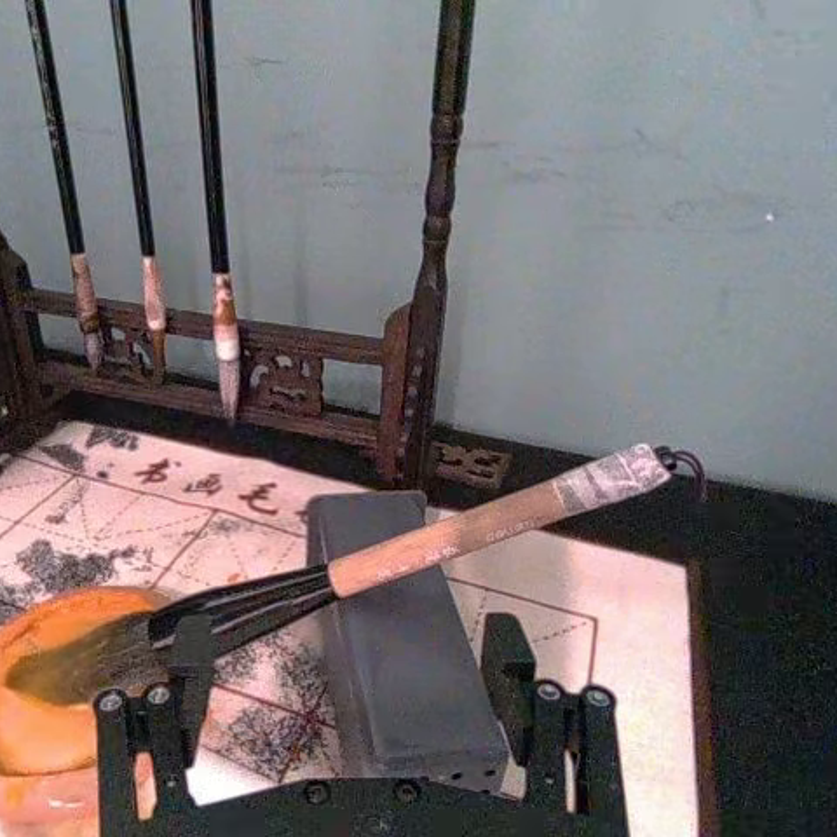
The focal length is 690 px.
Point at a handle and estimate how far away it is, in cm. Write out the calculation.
Location: (632, 471)
Endpoints: (330, 580), (660, 462)
Size in pixels = √((660 - 330)² + (580 - 462)²) = 350 px
Real size ≈ 11.3 cm
Distance from the camera = focal length · real size / size in pixels = 690 · 11.3 / 350 = 22.3 cm
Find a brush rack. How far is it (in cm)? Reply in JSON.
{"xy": [20, 382], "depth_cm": 41.9}
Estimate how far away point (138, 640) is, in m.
0.25
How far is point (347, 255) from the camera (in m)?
0.44
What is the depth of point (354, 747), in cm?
22.1
